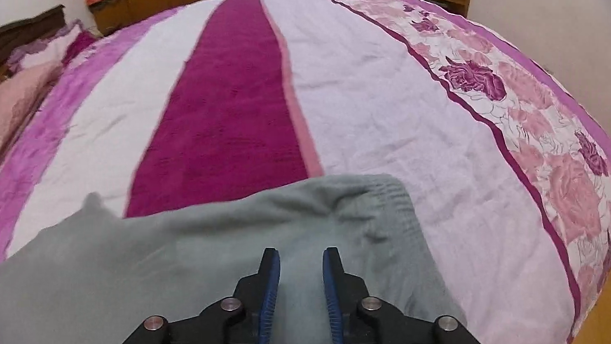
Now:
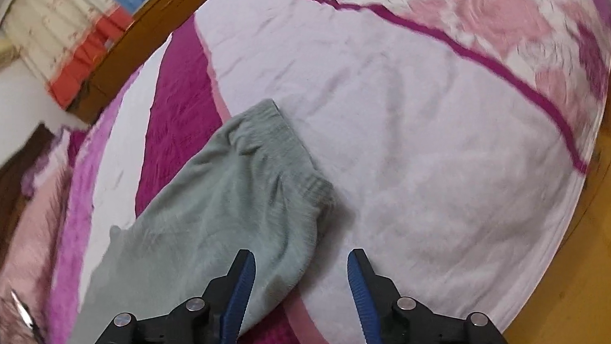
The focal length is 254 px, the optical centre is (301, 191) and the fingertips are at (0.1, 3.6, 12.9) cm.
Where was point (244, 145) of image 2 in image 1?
[374, 229]
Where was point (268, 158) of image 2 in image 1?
[397, 257]
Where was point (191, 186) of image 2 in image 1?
[254, 228]
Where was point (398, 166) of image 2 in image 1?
[488, 318]
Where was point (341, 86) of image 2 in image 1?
[461, 207]
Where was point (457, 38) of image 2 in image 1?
[545, 207]
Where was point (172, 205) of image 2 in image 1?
[215, 238]
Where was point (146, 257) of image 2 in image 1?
[142, 280]
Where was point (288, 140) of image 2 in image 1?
[423, 249]
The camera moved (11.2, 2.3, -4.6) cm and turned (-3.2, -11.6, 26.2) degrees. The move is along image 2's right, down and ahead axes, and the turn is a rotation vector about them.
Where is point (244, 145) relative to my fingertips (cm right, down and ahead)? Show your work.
Match in image 1: (374, 229)
Lens distortion: small
With the camera's turn undone = (374, 229) rotated by (3.2, 11.6, -26.2) degrees = (439, 166)
Disparity in x = 439 - 244 = 195 px
Pixels from centre = 439 - 301 = 138 px
Depth = (focal length * move right - pixels from centre * move ahead) / disparity = (254 * 11.2 - 138 * (-4.6)) / 195 = (2844.8 - (-634.8)) / 195 = 3479.6 / 195 = 17.8 cm
Right of the camera = (x - centre x) * depth / focal length = (244 - 301) * 17.8 / 254 = -4.0 cm
Down from the camera = (y - centre y) * depth / focal length = (145 - 191) * 17.8 / 254 = -3.2 cm
From the fingertips = (right, down, depth) - fingertips = (-4.0, -3.2, 17.8) - (0.1, 3.6, 12.9) = (-4.1, -6.8, 4.9) cm
Would the fingertips close on that exact spot? no
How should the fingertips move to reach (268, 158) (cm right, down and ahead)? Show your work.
Match in image 1: (397, 257)
Lens distortion: small
With the camera's turn undone = (397, 257) rotated by (3.2, 11.6, -26.2) degrees = (478, 183)
Disparity in x = 478 - 268 = 210 px
Pixels from centre = 478 - 301 = 177 px
Depth = (focal length * move right - pixels from centre * move ahead) / disparity = (254 * 11.2 - 177 * (-4.6)) / 210 = (2844.8 - (-814.2)) / 210 = 3659 / 210 = 17.4 cm
Right of the camera = (x - centre x) * depth / focal length = (268 - 301) * 17.4 / 254 = -2.3 cm
Down from the camera = (y - centre y) * depth / focal length = (158 - 191) * 17.4 / 254 = -2.3 cm
From the fingertips = (right, down, depth) - fingertips = (-2.3, -2.3, 17.4) - (0.1, 3.6, 12.9) = (-2.4, -5.9, 4.5) cm
Would the fingertips close on that exact spot? no
